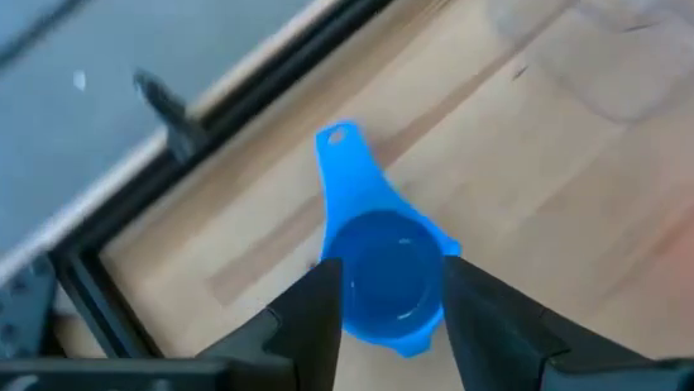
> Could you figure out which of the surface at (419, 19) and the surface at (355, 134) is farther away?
The surface at (419, 19) is farther.
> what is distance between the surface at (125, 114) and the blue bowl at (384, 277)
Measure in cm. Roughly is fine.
It comes to 134 cm.
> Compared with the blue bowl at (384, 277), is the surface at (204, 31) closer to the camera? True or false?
false
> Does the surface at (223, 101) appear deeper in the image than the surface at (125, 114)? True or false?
false
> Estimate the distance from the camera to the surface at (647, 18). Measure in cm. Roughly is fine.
The camera is 28 cm from the surface at (647, 18).
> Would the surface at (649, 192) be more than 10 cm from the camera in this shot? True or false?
true
